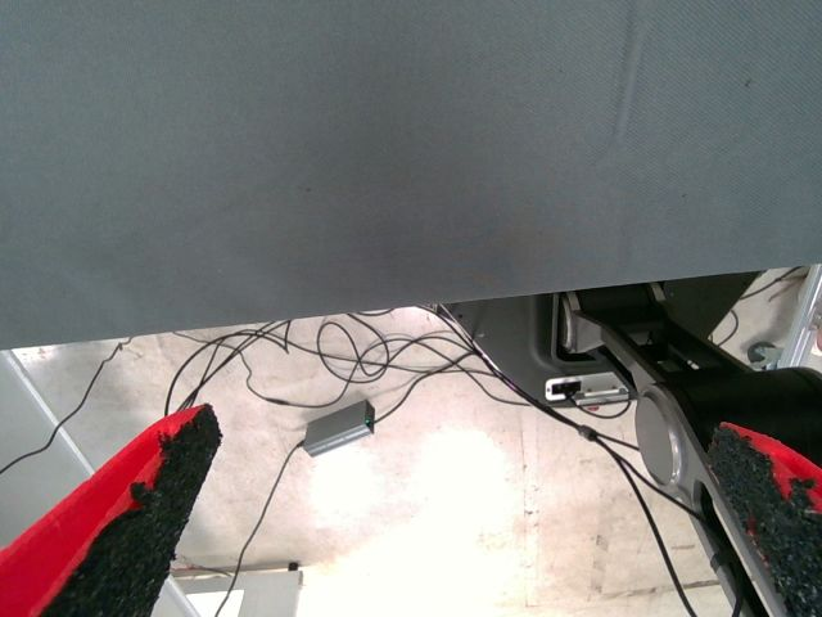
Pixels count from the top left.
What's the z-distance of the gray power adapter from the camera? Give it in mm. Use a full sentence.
Along the camera's viewing axis, the gray power adapter is 1500 mm out.

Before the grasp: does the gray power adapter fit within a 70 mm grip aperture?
No

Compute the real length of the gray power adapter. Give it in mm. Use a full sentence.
The physical length of the gray power adapter comes to roughly 234 mm.

